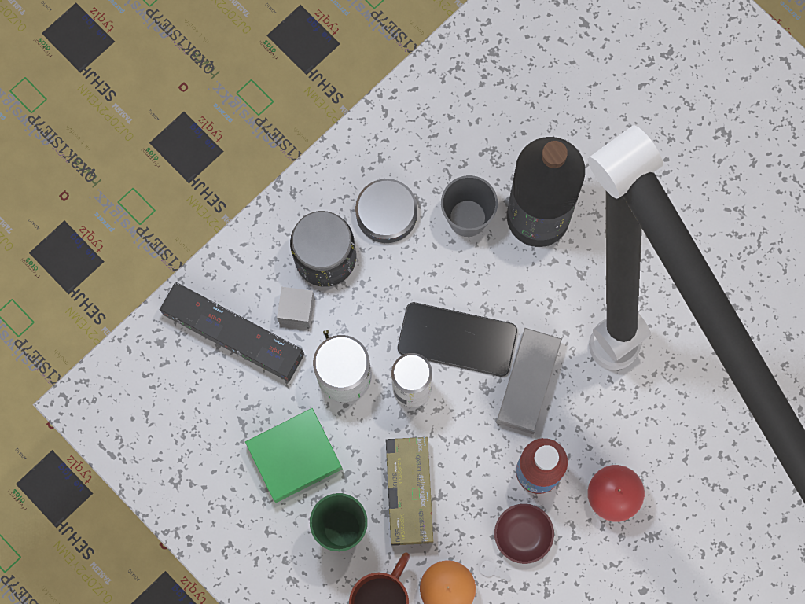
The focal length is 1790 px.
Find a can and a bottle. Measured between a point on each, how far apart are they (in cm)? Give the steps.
Can: at (386, 211), depth ≈ 243.8 cm
Bottle: at (542, 465), depth ≈ 223.8 cm
Gap in the image plane ≈ 38.4 cm
Depth gap = 243.8 - 223.8 = 20.0 cm
Distance = √(gap in the image plane² + depth gap²) = √(38.4² + 20.0²) = 43.3 cm
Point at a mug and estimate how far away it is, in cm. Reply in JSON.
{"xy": [381, 587], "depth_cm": 236.7}
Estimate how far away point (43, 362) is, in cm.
314.8
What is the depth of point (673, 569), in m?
2.372
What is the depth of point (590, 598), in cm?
236.6
